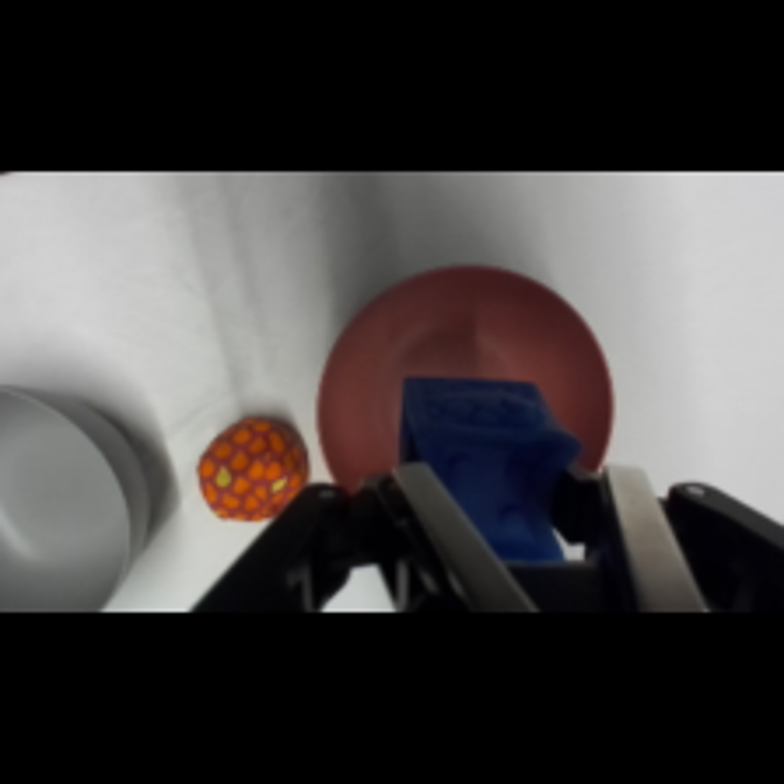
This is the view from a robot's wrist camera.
Comparing how far the blue cube and the orange ball are from the camera, the nearer is the blue cube.
Edge to edge, the orange ball spans 65 mm.
